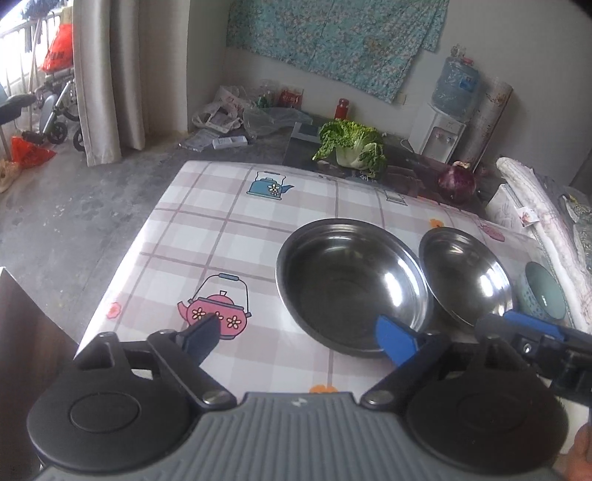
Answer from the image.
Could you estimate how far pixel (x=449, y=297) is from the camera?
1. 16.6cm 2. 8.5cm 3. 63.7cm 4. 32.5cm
4
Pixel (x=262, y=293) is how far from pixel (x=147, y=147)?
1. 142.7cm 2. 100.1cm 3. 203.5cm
1
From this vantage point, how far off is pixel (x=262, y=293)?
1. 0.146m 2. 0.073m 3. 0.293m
3
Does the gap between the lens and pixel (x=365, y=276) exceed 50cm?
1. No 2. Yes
1
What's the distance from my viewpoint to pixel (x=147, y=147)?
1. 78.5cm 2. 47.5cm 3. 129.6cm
3
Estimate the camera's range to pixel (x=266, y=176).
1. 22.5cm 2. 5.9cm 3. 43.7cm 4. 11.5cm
3
